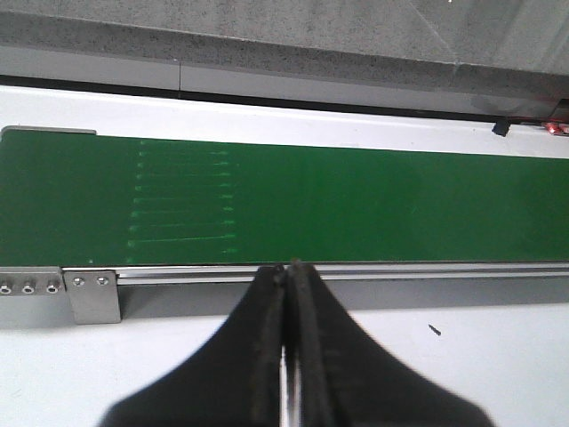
Please tell me the depth of the spot at pixel 478,325 as seen from the camera.
=> Around 0.415 m
Could you estimate how far the spot at pixel 399,232 is from the camera?
=> Around 0.383 m
How much is the distance from the spot at pixel 152,48 to the spot at pixel 335,195?
=> Around 0.299 m
Depth-wise, which is further back, the spot at pixel 335,195 or the spot at pixel 152,48?
=> The spot at pixel 152,48
what depth is the spot at pixel 177,50 at
=> Around 0.534 m
